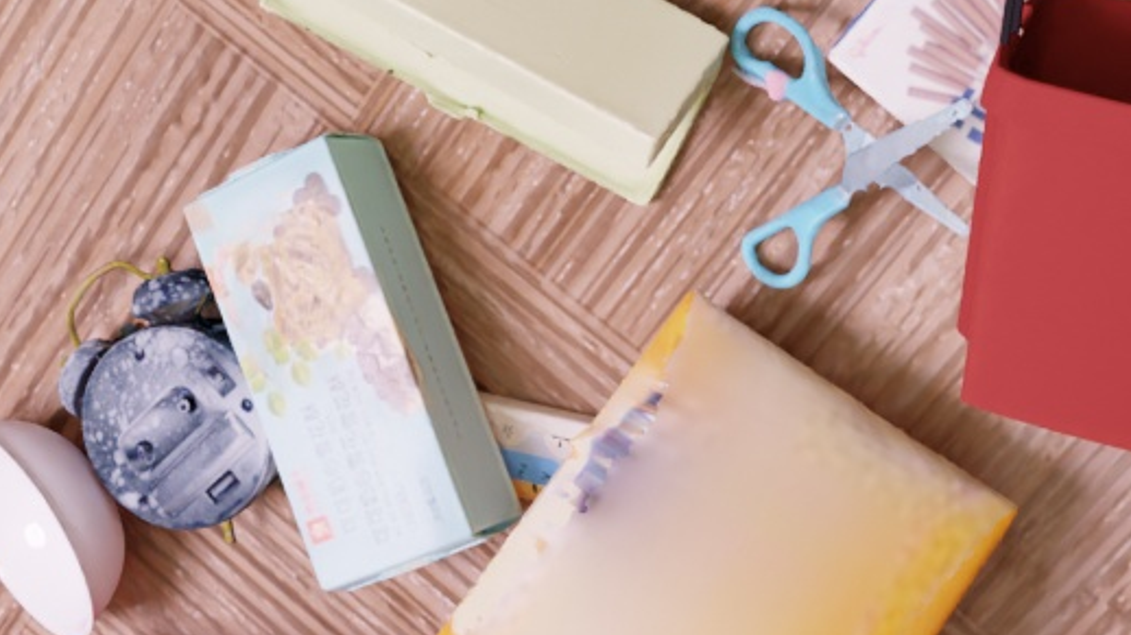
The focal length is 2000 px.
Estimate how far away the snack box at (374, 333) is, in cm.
81.2
